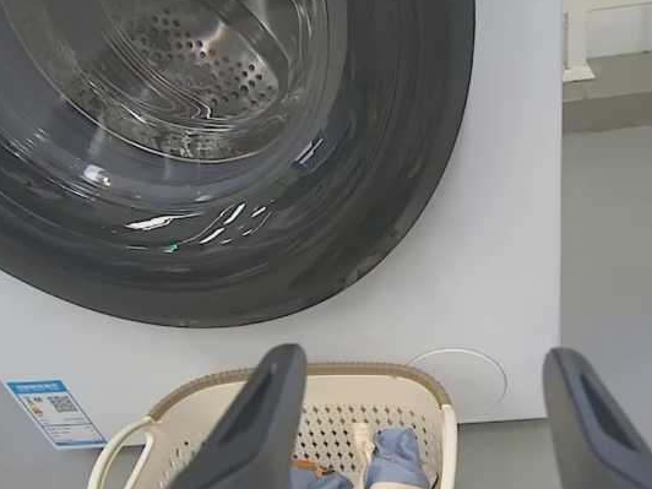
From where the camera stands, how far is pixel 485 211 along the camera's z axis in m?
0.469

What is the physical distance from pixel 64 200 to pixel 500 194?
13.52 inches

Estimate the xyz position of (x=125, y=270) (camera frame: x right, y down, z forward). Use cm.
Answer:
(-15.9, 2.1, 51.5)

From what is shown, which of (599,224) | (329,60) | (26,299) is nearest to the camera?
(329,60)

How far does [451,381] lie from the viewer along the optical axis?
0.577 meters

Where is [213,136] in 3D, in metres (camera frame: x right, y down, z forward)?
(-0.090, -0.088, 0.518)

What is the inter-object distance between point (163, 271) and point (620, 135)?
95.0 centimetres

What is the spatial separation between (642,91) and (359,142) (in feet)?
3.023

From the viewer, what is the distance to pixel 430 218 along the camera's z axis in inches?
18.94

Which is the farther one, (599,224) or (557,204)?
(599,224)

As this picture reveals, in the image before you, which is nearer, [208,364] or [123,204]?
[123,204]

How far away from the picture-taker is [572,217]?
2.991 feet

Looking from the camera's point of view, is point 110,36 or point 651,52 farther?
point 651,52

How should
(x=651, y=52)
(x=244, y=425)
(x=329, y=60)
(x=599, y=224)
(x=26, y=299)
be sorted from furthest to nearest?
1. (x=651, y=52)
2. (x=599, y=224)
3. (x=26, y=299)
4. (x=329, y=60)
5. (x=244, y=425)

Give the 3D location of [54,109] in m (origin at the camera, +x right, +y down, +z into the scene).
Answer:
(-0.214, -0.107, 0.518)

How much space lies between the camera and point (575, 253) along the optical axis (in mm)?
838

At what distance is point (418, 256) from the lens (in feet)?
1.652

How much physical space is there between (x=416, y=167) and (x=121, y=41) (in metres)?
0.253

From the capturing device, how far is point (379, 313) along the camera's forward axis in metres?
0.542

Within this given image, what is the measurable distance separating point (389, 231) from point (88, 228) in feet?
0.794

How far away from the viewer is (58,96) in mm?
515

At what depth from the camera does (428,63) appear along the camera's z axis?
1.202 ft

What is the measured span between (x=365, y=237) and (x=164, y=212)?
0.171 metres
